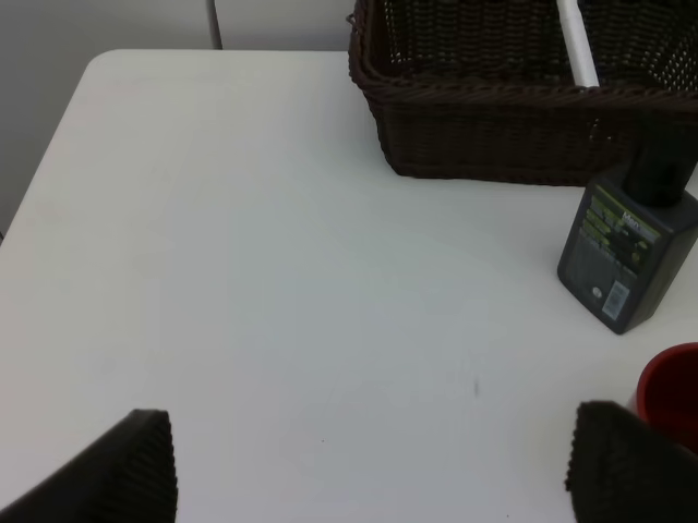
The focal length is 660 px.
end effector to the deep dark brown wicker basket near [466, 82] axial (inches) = 15.1
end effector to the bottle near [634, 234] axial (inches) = 10.6
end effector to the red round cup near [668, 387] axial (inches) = 8.2
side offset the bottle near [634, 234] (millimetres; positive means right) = 164
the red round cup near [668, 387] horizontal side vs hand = right
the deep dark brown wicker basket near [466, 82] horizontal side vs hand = right
